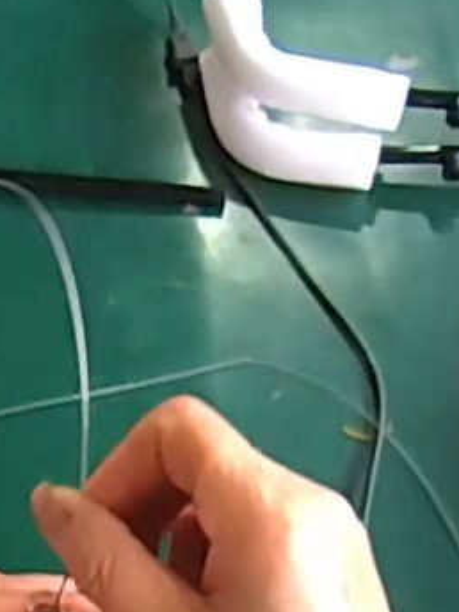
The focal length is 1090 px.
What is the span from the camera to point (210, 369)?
0.831 meters

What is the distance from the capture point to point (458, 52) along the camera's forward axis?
109.5 cm

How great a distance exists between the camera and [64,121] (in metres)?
0.968

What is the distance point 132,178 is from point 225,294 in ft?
0.421

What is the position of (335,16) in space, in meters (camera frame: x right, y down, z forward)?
(0.103, -0.283, 1.113)

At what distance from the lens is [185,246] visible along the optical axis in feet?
2.932

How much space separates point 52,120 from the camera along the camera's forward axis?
96.9 centimetres

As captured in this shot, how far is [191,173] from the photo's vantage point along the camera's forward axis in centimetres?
93.5

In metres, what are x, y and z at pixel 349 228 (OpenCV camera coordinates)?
(0.100, -0.064, 0.932)

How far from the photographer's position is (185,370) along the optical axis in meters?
0.841

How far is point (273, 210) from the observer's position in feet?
3.031

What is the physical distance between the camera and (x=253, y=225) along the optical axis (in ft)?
3.001

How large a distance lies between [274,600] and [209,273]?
65.3cm

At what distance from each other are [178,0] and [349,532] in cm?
85.6

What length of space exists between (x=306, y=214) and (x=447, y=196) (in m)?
0.125

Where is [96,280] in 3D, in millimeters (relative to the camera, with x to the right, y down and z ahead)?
(-104, -20, 853)

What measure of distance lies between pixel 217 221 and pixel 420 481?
0.894ft

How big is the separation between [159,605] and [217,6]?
2.517 ft
